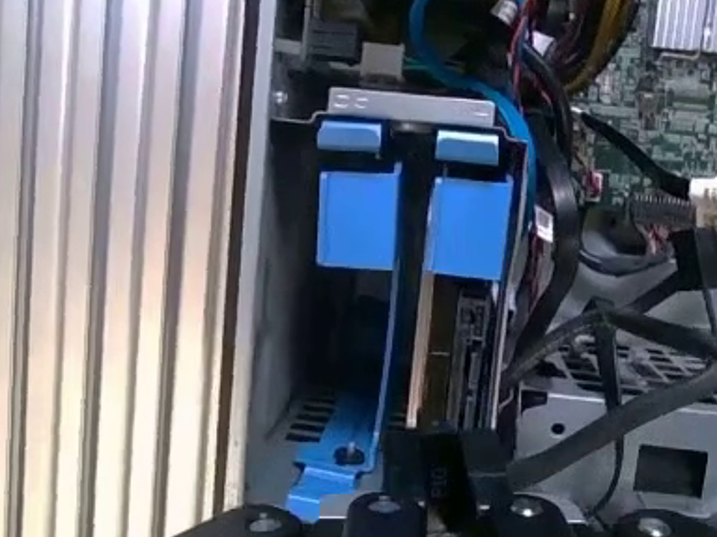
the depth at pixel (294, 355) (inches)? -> 10.9 inches
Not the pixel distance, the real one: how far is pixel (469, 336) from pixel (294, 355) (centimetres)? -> 9.0 centimetres
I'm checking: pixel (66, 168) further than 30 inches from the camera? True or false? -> false
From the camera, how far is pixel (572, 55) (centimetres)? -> 25.5 centimetres
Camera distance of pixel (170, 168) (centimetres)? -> 36.1 centimetres
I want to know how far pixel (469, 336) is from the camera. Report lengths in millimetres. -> 207 millimetres
